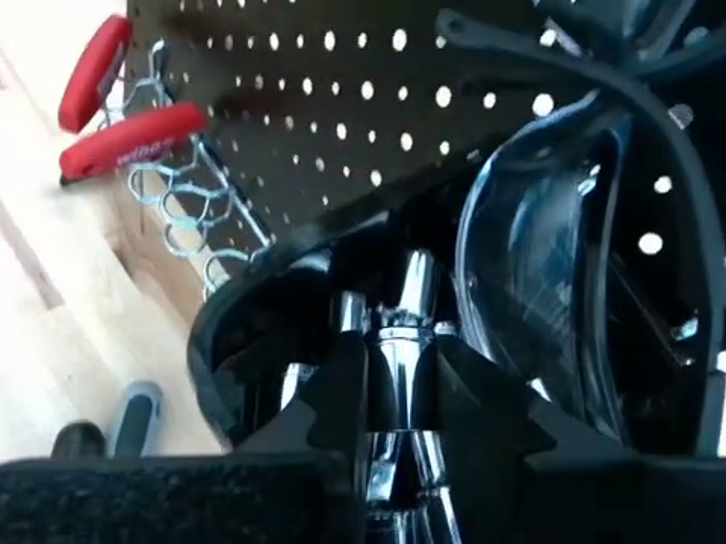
- checking depth order, the point at 31,377 or the point at 347,460 nearer the camera? Return JSON.
- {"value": "point at 347,460"}
- checking depth order, the point at 2,189 or the point at 418,30 nearer the camera? Return JSON.
- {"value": "point at 418,30"}
- checking depth order, the point at 29,386 or the point at 133,490 nearer the camera? Return JSON.
- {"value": "point at 133,490"}
- What is the distance between the camera and the point at 15,345? Measure in cm. Return JSON.
- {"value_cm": 31.2}
